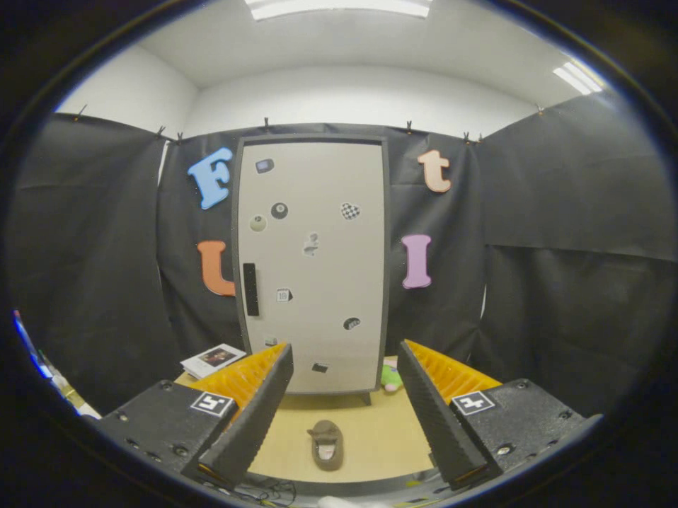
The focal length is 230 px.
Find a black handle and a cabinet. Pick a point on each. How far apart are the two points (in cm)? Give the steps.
Black handle: pixel (251, 289), depth: about 54.7 cm
Cabinet: pixel (312, 264), depth: about 55.5 cm
Offset in the image plane: about 17.0 cm
Depth offset = 55.5 - 54.7 = 0.8 cm
Straight-line distance = sqrt(offset in the image plane^2 + depth offset^2) = sqrt(17.0^2 + 0.8^2) = 17.0 cm
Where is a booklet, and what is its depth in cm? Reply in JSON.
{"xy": [214, 360], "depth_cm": 76.0}
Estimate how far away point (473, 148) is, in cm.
112.0
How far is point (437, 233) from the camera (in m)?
1.159
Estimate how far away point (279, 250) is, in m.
0.542
